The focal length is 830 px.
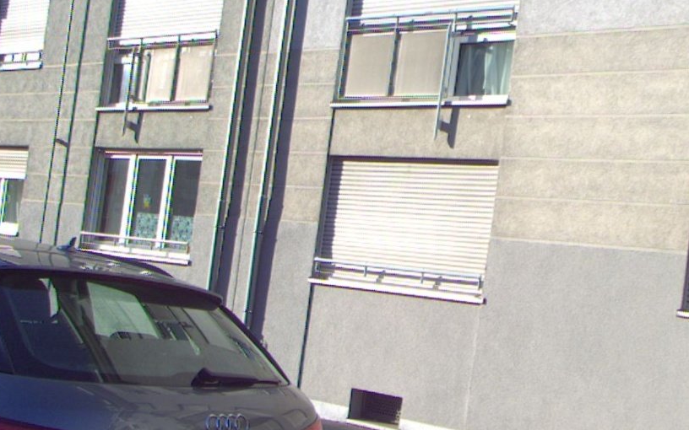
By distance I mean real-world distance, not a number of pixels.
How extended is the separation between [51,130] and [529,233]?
8230 millimetres

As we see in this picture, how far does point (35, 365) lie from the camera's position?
2.37m

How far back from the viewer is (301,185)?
1031 cm

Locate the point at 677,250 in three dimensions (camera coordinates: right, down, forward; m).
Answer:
(3.07, 0.31, 7.45)

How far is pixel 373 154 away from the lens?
9741 millimetres

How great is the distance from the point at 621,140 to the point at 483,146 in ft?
4.94

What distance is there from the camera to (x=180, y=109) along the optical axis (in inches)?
464

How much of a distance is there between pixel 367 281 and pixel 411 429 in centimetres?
175

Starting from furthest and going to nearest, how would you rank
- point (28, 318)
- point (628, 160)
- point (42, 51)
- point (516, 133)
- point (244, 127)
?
point (42, 51) > point (244, 127) > point (516, 133) > point (628, 160) > point (28, 318)

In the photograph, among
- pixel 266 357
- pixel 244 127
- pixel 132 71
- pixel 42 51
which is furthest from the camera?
pixel 42 51

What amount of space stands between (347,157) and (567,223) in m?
2.95

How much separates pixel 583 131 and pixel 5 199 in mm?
9953

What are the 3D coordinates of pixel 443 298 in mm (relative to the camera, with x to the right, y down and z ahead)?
(1071, 861, 8848)

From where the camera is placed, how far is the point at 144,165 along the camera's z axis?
1431 cm

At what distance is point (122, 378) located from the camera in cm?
275

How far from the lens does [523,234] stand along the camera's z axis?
8.43 meters

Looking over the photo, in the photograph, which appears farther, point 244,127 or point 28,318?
point 244,127

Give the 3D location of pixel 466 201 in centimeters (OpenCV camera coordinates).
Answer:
(133, -14, 902)

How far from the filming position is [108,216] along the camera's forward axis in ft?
43.0

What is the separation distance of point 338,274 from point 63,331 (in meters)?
7.49

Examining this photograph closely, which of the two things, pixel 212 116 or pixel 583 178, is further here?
pixel 212 116

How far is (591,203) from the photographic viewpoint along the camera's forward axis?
8.03m

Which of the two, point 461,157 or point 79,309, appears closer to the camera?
point 79,309
